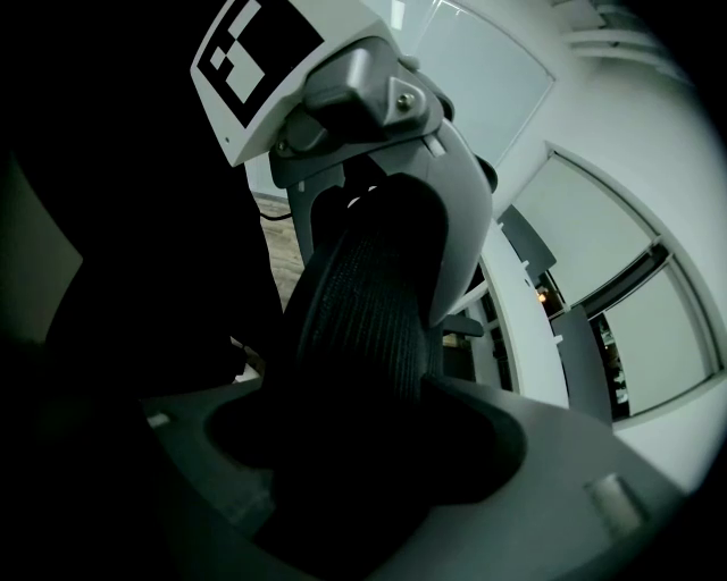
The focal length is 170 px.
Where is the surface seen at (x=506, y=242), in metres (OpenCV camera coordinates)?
(1.232, -0.395, 1.217)

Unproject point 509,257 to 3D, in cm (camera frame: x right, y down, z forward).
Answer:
(109.6, -23.1, 105.8)

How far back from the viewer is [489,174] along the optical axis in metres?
0.681

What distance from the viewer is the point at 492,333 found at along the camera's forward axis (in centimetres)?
156.4

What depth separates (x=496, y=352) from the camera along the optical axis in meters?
1.443

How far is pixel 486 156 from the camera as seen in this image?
3.893 feet

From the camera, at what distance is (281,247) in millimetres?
1425

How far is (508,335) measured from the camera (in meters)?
0.613

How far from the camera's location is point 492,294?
0.769 meters

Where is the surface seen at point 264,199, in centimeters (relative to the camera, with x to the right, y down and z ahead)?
(-116.1, -101.9, 167.4)

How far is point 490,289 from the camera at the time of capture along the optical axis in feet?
2.600

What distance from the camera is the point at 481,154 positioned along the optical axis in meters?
1.195
